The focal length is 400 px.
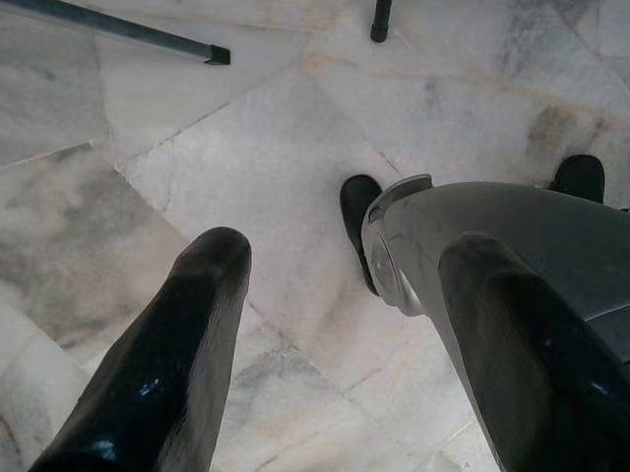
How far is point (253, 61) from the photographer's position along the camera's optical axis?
0.573m

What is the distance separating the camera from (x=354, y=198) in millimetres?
585

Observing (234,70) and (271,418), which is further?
(271,418)

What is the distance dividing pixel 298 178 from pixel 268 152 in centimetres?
5.9

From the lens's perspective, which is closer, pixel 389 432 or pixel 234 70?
pixel 234 70

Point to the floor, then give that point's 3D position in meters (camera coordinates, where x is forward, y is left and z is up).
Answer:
[247, 147], at (0.593, 0.101, 0.130)

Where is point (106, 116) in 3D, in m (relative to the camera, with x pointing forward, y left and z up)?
(0.588, 0.309, 0.176)

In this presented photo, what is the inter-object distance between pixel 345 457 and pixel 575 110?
2.142ft

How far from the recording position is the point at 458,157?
1.940 ft

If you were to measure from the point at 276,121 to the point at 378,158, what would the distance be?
160 mm

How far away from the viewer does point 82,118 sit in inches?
23.21

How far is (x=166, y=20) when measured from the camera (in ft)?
1.855

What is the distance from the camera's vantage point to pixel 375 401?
65.5 cm

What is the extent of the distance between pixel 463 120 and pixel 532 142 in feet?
0.351

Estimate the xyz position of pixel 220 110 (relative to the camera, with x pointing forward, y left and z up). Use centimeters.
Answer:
(58.4, 14.0, 18.3)

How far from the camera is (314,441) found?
2.202 ft

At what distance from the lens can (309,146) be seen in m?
0.592
